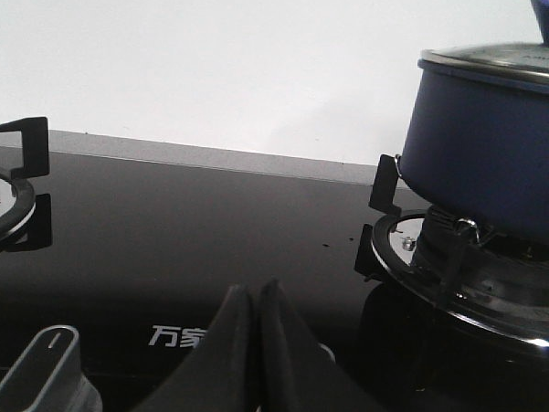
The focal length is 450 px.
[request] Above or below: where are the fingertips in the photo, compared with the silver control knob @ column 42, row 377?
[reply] In the photo, the fingertips are above the silver control knob @ column 42, row 377.
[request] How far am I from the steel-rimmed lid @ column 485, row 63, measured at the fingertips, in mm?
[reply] The gap is 210 millimeters.
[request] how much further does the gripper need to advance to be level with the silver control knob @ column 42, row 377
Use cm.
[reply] It's 2.7 centimeters.
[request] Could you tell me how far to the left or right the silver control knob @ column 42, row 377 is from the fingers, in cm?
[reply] Around 7.2 centimeters left.
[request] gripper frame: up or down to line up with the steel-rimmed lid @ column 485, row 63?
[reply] It's up in the gripper's frame.
